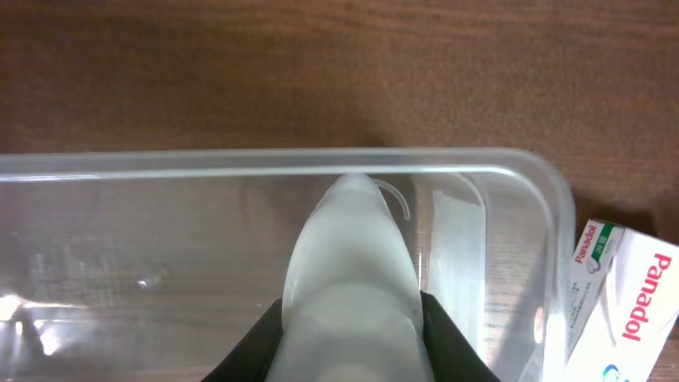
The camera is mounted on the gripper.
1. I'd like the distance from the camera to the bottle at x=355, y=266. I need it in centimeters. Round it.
9
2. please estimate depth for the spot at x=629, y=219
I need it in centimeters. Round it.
20
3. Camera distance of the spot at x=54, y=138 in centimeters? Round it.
18
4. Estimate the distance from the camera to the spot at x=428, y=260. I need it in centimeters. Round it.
19
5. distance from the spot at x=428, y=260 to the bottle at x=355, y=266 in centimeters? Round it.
12
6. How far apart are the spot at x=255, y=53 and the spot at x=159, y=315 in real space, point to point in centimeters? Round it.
15
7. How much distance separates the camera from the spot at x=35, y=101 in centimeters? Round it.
18
